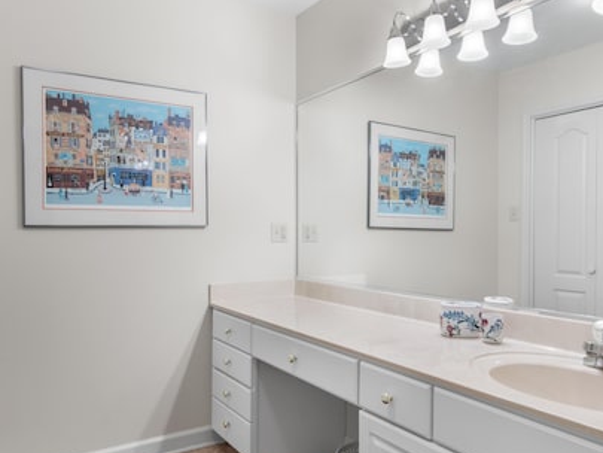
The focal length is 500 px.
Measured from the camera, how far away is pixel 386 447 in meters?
1.42

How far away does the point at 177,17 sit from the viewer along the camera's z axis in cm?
252

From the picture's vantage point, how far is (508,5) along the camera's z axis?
1759 mm

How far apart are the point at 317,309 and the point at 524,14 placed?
4.86 feet

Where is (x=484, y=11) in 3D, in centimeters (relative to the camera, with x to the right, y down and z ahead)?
(63, -75, 176)

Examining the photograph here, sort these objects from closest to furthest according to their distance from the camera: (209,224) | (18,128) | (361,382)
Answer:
(361,382) < (18,128) < (209,224)

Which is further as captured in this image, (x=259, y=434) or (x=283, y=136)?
(x=283, y=136)

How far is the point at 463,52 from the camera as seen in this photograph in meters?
1.92

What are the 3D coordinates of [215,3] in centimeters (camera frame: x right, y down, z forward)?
(-45, -116, 263)

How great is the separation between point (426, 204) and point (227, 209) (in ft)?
3.44

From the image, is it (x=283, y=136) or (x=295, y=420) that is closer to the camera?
(x=295, y=420)

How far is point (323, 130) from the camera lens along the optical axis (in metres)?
2.72

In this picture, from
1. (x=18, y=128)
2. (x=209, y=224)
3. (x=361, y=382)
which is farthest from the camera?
(x=209, y=224)

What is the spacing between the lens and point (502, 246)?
1.81m

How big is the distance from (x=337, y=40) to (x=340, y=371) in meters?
1.73

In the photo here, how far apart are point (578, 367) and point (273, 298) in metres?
1.65

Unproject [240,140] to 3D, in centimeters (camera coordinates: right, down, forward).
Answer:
(-33, -46, 269)

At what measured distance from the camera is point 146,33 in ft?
7.98

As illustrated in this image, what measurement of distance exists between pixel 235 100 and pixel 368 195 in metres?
0.89

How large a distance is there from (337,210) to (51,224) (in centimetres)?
136

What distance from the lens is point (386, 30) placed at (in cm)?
230

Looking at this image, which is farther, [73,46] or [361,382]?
[73,46]

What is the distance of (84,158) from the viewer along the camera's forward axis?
2.23 meters
